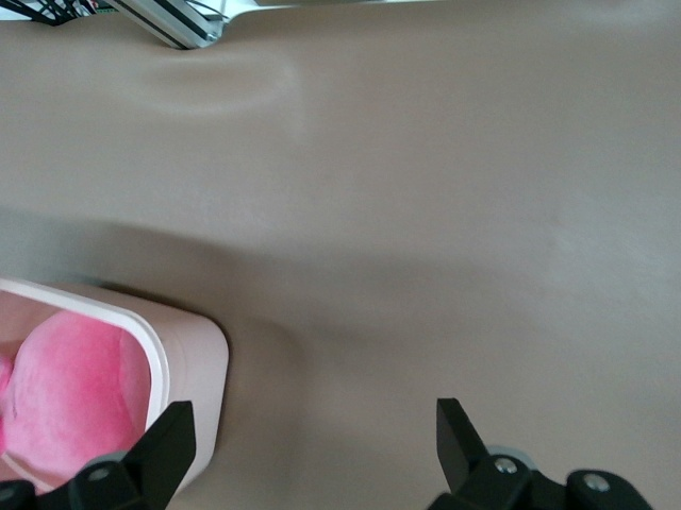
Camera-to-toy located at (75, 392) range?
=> 40.3cm
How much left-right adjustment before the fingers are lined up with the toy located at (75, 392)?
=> 25.2cm to the left
